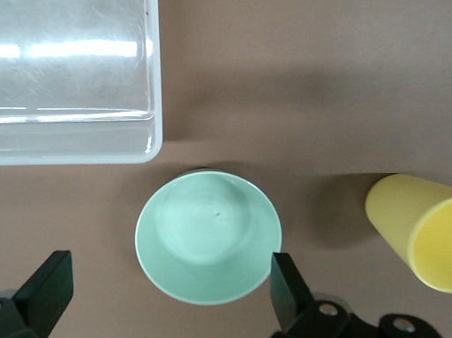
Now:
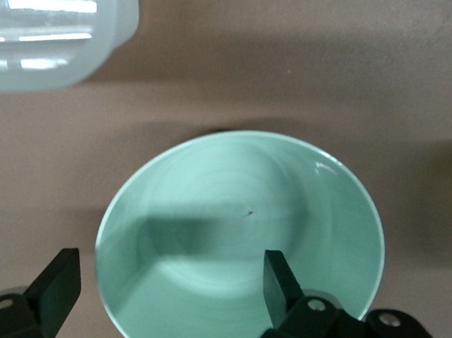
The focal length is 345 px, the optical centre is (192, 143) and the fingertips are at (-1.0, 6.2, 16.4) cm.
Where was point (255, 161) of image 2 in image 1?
[220, 184]
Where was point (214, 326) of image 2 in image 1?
[199, 278]
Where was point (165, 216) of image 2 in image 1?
[169, 217]
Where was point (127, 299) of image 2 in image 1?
[152, 263]
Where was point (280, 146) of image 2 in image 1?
[232, 177]
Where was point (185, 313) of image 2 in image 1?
[181, 272]
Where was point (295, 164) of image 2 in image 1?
[242, 187]
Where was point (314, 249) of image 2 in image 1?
[254, 235]
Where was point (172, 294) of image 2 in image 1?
[175, 261]
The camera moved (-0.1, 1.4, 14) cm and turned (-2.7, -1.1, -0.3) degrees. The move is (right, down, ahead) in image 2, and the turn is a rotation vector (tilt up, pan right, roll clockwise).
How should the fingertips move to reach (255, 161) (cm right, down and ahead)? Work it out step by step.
Match in image 1: (220, 184)
Lens distortion: small
Without the rotation = (220, 184) rotated by (2.7, 1.1, 0.3) degrees = (226, 168)
Disparity in x = 226 - 255 = -29 px
Pixels from centre = 226 - 192 = 34 px
Depth = (focal length * move right - pixels from centre * move ahead) / disparity = (345 * (-0.1) - 34 * 14) / (-29) = (-34.5 - 476) / (-29) = -510.5 / (-29) = 17.6 cm
Right of the camera = (x - centre x) * depth / focal length = (255 - 192) * 17.6 / 345 = 3.2 cm
Down from the camera = (y - centre y) * depth / focal length = (161 - 143) * 17.6 / 345 = 0.9 cm
Offset = (right, down, depth) - fingertips = (3.2, 0.9, 17.6) - (-1.0, 6.2, 16.4) = (4.2, -5.3, 1.2) cm
Between the fingers? no
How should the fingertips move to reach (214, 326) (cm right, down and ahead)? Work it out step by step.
Match in image 1: (199, 278)
Lens distortion: small
Without the rotation = (199, 278) rotated by (2.7, 1.1, 0.3) degrees = (205, 260)
Disparity in y = 260 - 326 = -66 px
Pixels from centre = 260 - 143 = 117 px
Depth = (focal length * move down - pixels from centre * move ahead) / disparity = (345 * 1.4 - 117 * 14) / (-66) = (483 - 1638) / (-66) = -1155 / (-66) = 17.5 cm
Right of the camera = (x - centre x) * depth / focal length = (214 - 192) * 17.5 / 345 = 1.1 cm
Down from the camera = (y - centre y) * depth / focal length = (326 - 143) * 17.5 / 345 = 9.3 cm
Offset = (right, down, depth) - fingertips = (1.1, 9.3, 17.5) - (-1.0, 6.2, 16.4) = (2.1, 3.1, 1.1) cm
Between the fingers? no
